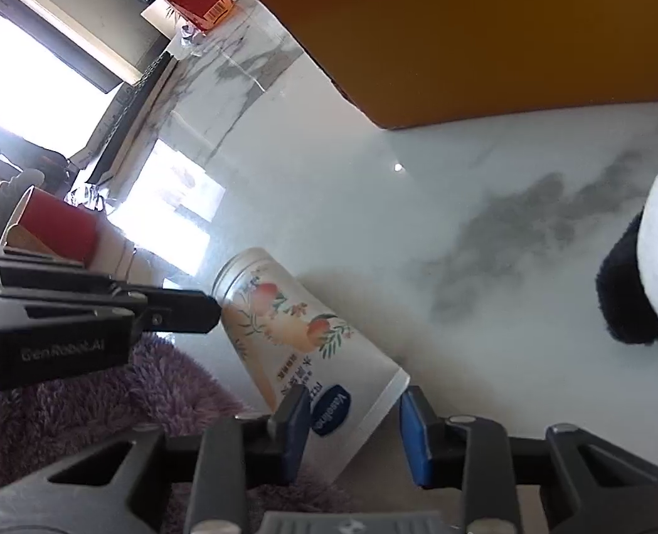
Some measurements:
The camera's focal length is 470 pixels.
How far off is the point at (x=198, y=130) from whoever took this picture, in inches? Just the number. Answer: 16.2
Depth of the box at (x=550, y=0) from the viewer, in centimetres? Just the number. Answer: 13.3
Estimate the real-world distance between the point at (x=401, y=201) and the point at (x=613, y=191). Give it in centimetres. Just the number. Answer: 9.7
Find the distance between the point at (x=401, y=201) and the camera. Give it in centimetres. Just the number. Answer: 21.4
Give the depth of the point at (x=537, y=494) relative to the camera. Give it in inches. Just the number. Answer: 4.3
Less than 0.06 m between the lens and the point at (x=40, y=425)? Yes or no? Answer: no
